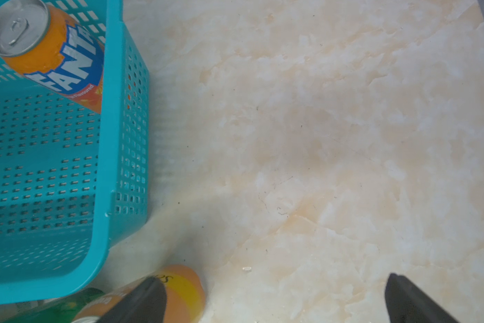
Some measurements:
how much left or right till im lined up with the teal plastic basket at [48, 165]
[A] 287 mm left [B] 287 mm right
[A] 287 mm left
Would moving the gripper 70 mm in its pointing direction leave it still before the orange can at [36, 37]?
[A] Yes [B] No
[A] Yes
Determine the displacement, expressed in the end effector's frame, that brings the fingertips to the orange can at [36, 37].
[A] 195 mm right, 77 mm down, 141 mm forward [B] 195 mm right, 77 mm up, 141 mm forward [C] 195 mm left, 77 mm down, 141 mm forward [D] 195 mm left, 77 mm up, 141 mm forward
[D] 195 mm left, 77 mm up, 141 mm forward
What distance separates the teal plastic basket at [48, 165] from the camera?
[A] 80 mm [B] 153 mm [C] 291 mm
[C] 291 mm
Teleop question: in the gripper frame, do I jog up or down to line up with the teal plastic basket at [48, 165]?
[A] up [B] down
[B] down
